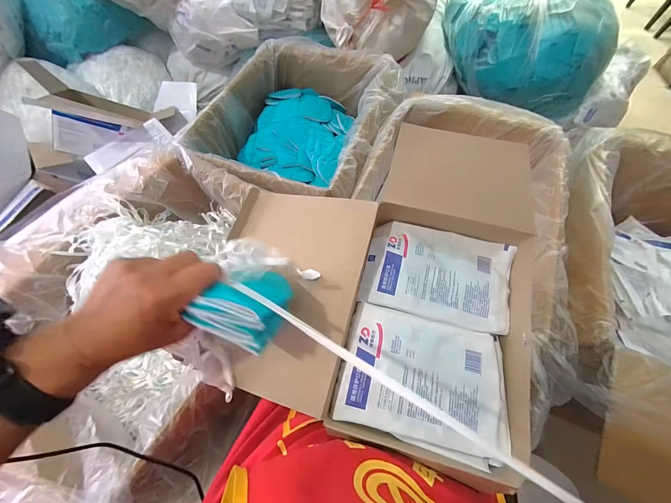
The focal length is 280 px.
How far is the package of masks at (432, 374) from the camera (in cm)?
32.4
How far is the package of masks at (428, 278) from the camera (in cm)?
37.9
